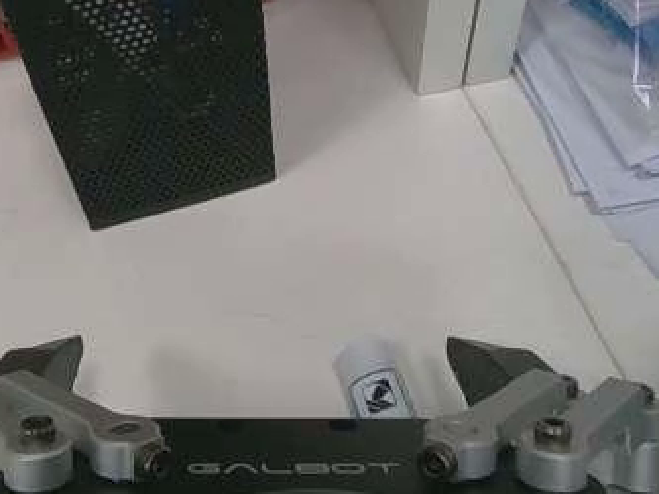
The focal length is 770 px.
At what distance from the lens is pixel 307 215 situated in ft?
0.91

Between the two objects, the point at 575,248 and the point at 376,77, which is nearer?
the point at 575,248

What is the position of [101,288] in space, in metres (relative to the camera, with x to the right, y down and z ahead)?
(-0.078, 0.014, 0.259)

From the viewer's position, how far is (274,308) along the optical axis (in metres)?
0.26

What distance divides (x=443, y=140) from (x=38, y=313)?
160 millimetres

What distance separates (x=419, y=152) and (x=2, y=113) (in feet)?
0.56

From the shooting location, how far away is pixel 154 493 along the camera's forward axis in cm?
11.9

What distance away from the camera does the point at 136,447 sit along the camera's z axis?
120 mm

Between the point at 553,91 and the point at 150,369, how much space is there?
0.588 ft

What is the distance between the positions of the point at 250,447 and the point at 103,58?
0.13 metres

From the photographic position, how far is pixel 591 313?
257 mm

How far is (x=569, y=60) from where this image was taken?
29.9 centimetres

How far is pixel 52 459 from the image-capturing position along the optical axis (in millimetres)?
117

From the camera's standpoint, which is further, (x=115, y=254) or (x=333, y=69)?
(x=333, y=69)

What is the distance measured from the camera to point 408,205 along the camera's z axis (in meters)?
0.28

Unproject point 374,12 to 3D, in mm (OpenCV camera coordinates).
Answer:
(20, -103, 336)

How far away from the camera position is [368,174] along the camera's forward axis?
287 mm

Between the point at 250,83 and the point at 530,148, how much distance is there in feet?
0.37

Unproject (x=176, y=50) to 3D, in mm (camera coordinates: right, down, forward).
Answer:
(-45, -58, 220)

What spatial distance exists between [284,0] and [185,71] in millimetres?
129
